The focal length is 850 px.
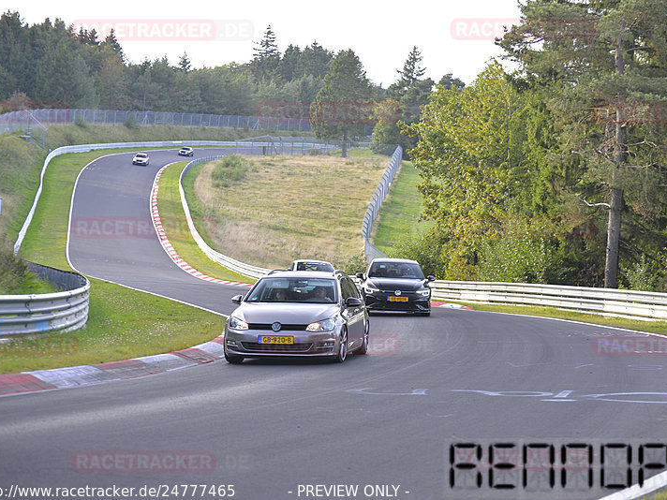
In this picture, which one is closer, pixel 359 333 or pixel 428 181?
pixel 359 333

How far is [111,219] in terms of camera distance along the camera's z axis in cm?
5893

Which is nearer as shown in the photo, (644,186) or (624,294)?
(624,294)

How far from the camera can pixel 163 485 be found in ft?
19.5

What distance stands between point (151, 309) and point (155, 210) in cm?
4160

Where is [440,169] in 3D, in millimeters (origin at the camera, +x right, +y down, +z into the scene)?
(7017, -5300, 55760)

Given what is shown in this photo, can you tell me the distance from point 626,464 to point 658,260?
33.5m

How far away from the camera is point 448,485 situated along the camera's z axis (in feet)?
20.2

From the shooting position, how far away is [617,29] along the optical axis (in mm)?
30886

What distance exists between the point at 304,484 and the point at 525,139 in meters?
46.1

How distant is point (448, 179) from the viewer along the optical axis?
5522 cm

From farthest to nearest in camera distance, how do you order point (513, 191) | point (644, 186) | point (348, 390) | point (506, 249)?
point (513, 191)
point (506, 249)
point (644, 186)
point (348, 390)

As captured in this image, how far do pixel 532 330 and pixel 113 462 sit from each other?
16556 millimetres

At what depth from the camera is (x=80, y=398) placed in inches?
380

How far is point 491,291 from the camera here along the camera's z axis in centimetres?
3449

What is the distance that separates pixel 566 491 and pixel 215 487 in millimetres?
2494

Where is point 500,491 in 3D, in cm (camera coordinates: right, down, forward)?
(120, 174, 612)

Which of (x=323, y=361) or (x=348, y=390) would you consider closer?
(x=348, y=390)

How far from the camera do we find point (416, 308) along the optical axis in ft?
83.8

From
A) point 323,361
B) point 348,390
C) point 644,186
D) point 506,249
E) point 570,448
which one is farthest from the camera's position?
point 506,249

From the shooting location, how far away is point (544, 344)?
17987mm

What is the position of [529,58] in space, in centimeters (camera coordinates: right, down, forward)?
(892, -871, 3869)

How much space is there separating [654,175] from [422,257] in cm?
1585
